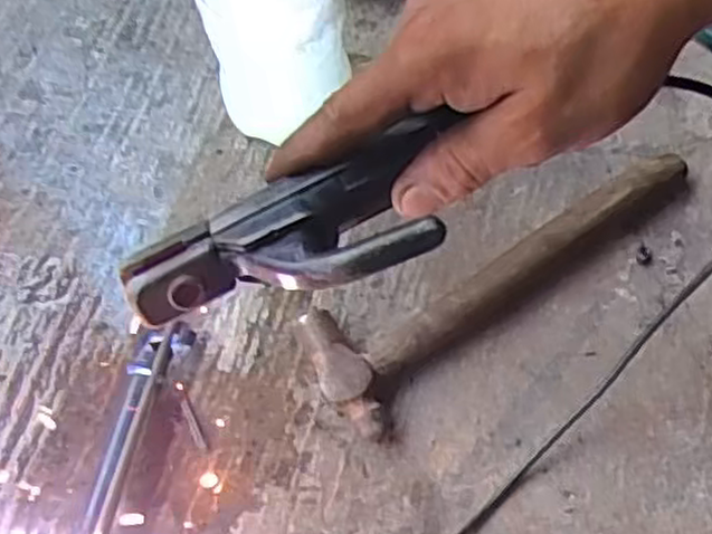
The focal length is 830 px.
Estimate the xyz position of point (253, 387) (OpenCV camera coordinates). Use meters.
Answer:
(-0.067, 0.078, 0.536)

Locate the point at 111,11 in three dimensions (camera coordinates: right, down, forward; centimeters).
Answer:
(-19.9, -20.8, 67.3)

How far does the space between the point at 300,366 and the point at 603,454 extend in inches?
7.69

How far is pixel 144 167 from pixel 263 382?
0.622 ft

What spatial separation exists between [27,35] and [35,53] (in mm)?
19

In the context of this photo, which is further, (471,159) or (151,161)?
(151,161)

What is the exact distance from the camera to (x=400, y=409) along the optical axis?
523 millimetres

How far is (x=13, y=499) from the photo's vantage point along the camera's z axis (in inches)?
20.06

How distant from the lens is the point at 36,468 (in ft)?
1.696

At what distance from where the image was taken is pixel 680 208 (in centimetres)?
57.7

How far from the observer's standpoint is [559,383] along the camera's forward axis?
0.528 meters

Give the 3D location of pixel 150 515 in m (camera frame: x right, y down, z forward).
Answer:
(-0.125, 0.152, 0.503)

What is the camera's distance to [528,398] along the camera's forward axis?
52.5 centimetres

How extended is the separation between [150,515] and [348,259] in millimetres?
291

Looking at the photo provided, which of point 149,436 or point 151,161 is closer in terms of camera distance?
point 149,436

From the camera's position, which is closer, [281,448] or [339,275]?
[339,275]

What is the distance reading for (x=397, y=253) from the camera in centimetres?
29.1

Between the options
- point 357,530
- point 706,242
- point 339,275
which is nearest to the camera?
point 339,275

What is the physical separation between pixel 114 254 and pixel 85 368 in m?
0.083

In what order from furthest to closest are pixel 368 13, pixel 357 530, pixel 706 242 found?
pixel 368 13
pixel 706 242
pixel 357 530

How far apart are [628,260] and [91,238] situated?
0.372 meters

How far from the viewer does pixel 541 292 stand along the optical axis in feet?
1.821

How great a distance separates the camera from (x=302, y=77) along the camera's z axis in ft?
1.750
